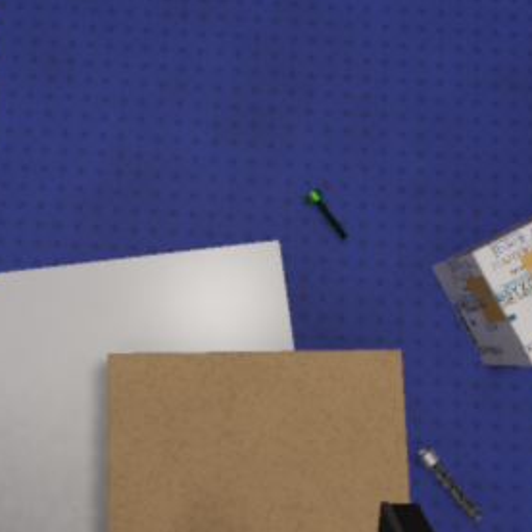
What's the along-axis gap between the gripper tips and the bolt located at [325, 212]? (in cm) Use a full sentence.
Counting only the direction the gripper points, the bolt located at [325, 212] is ahead of the jaw tips by 33.6 cm.
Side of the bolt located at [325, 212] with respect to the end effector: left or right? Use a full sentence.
Relative to the gripper, the bolt located at [325, 212] is on the right.
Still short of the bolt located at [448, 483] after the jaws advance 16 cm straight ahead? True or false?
True
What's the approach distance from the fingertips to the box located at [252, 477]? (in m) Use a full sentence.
Counting only the direction the gripper points, the box located at [252, 477] is ahead of the jaw tips by 0.206 m.
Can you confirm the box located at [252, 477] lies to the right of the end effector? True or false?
True
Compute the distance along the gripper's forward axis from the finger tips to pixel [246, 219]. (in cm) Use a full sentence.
The forward offset of pixel [246, 219] from the gripper's fingertips along the gripper's axis is 34.1 cm.
